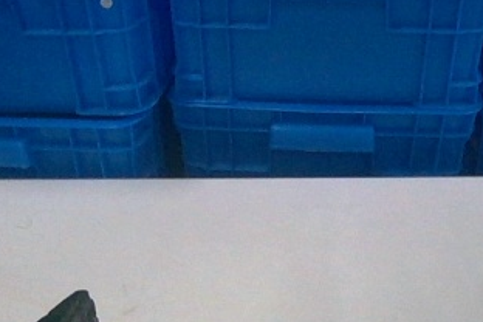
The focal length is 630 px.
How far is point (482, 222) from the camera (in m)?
0.541
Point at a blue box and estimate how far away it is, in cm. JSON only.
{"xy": [229, 138], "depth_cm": 64.2}
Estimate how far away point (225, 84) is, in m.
0.615
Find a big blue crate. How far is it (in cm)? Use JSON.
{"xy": [345, 19], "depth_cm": 57.5}
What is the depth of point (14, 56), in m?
0.558
